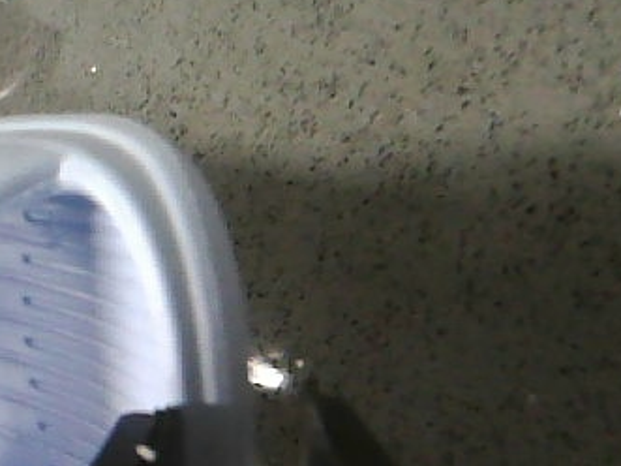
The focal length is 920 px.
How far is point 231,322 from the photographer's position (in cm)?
12.5

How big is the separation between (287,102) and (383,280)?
8.8cm

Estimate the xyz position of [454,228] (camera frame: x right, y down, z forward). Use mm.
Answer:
(41, -1, 270)

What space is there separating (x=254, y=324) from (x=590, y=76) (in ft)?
0.448

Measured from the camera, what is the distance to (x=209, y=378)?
121 mm

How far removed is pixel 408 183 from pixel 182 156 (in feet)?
0.507

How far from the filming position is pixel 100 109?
0.442 meters

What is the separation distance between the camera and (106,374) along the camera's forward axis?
157 mm

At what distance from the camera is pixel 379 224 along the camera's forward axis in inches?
11.47

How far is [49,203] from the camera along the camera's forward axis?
15.1cm

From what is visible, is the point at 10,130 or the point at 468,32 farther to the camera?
the point at 468,32

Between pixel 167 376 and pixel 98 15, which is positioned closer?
pixel 167 376

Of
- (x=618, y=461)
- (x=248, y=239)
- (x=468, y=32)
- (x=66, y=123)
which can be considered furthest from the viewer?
(x=248, y=239)

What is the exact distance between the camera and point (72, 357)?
160mm

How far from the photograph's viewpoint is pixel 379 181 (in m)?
0.296

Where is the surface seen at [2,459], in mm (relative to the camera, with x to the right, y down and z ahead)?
(-55, 40, 161)

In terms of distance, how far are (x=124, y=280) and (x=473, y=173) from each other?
143 mm

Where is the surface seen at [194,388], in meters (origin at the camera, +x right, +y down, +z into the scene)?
(-0.015, 0.020, 0.121)

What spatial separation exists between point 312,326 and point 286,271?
2.4cm

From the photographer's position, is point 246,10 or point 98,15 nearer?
point 246,10

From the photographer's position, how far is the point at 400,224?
28.5cm

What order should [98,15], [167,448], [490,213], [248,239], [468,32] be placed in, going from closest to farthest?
[167,448]
[490,213]
[468,32]
[248,239]
[98,15]

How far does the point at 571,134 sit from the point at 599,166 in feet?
0.043
